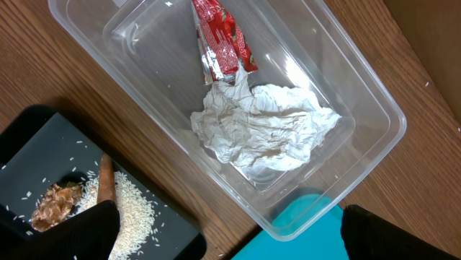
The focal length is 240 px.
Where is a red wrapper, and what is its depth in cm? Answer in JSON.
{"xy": [225, 49], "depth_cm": 27.0}
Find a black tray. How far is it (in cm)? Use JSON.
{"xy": [40, 137], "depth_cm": 29.1}
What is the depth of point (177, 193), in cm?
32.6
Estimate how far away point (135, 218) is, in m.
0.32
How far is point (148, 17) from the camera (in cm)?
28.7
